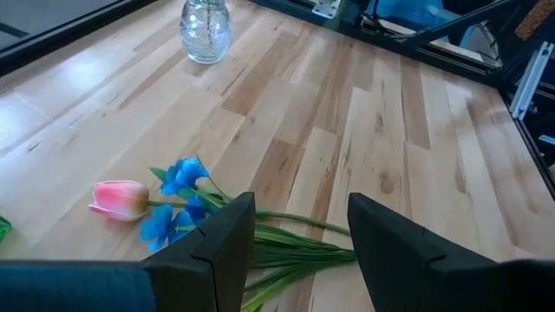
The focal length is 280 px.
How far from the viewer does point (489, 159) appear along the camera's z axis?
43.3cm

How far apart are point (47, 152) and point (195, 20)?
24.9 centimetres

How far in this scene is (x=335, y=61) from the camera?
53.9cm

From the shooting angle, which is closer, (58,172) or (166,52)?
(58,172)

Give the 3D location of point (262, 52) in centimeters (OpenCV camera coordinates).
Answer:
(-3.0, -18.9, 49.9)

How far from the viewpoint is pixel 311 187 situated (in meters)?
0.320

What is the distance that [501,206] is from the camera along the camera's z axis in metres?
0.367

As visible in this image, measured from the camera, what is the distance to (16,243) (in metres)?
0.219

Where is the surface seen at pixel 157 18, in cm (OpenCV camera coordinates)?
(-21.8, -25.1, 50.0)

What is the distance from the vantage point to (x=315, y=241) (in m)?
0.264

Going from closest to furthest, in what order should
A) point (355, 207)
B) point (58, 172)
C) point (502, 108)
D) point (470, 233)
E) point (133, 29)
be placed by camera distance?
1. point (355, 207)
2. point (58, 172)
3. point (470, 233)
4. point (133, 29)
5. point (502, 108)

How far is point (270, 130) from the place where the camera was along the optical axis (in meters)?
0.368

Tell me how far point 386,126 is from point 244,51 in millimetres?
268

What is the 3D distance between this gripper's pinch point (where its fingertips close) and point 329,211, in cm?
20.2

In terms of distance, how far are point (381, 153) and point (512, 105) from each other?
38.2cm

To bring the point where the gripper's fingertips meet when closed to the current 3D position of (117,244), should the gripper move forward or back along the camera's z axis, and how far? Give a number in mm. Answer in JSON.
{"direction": "forward", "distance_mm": 124}

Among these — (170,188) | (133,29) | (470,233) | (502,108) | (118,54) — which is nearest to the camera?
(170,188)

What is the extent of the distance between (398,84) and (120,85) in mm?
466

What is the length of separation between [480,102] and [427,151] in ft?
0.844

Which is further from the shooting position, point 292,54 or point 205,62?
point 292,54

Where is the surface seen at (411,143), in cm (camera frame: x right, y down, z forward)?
(19.7, -2.3, 41.7)

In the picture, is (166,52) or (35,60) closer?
(35,60)

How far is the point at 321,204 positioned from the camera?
308 millimetres

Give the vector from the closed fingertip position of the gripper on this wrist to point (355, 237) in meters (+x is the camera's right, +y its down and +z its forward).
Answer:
(0.016, 0.008, -0.013)

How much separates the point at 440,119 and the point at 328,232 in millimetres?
331

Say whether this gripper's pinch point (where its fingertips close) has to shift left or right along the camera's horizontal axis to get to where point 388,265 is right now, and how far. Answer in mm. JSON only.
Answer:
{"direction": "right", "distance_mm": 19}

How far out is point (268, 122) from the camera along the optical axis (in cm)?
37.7
